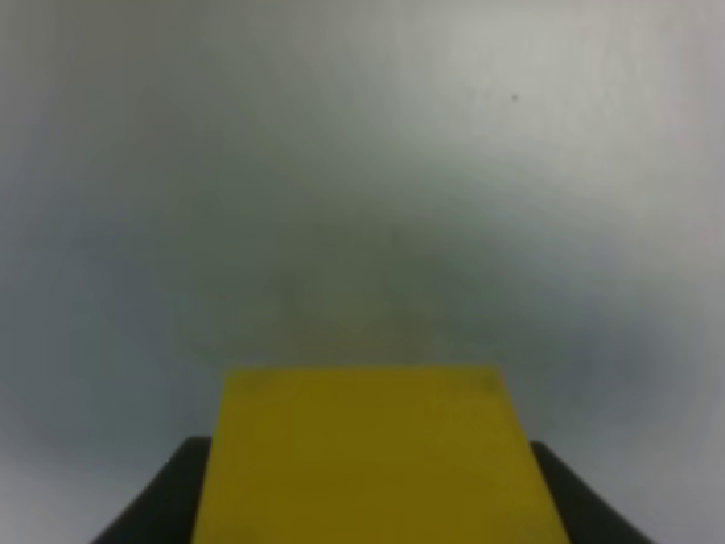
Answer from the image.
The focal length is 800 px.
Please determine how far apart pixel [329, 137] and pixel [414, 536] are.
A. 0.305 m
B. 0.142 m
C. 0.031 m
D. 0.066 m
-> D
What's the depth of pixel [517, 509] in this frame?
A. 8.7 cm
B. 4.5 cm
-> A
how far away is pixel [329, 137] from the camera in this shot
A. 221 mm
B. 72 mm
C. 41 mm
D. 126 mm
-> D
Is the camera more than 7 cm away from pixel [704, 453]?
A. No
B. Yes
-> B
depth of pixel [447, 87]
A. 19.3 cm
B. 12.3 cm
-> B
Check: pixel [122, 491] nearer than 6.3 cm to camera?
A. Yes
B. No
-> B
